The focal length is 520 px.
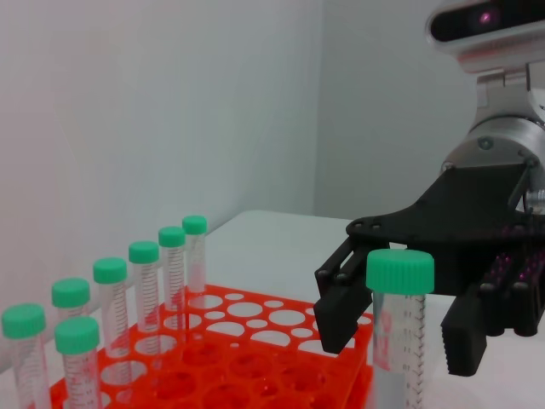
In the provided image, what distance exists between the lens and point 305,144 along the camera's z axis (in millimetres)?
1046

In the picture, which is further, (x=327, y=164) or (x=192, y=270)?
(x=327, y=164)

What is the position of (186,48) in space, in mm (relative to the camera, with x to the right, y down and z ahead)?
(-95, -188, 617)

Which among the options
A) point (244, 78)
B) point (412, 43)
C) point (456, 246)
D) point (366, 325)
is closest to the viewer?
point (456, 246)

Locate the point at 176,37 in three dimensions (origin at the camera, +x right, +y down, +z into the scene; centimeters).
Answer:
(-10.3, -19.3, 59.5)

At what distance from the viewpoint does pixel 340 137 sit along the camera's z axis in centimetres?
110.1

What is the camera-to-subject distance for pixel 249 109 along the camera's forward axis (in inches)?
31.35

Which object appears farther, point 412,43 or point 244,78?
point 412,43

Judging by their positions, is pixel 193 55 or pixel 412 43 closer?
pixel 193 55

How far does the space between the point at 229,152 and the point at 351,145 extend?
1.370 feet

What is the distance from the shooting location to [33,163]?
435 mm

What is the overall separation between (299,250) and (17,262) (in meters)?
0.336

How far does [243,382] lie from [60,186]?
26.0cm

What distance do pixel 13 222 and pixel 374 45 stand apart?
80.6 cm

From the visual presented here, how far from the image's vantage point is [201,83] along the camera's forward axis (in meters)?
0.659

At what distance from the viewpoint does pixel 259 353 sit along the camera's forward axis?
0.341 meters

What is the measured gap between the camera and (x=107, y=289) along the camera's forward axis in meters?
0.324

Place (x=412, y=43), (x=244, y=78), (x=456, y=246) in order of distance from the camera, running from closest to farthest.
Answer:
(x=456, y=246)
(x=244, y=78)
(x=412, y=43)

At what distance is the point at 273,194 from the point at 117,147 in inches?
17.19

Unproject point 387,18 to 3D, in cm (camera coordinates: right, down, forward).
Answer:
(23.2, -36.4, 100.9)

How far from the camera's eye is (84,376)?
256 millimetres

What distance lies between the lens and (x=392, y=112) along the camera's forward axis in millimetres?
1047

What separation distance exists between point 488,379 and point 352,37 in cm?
78.5
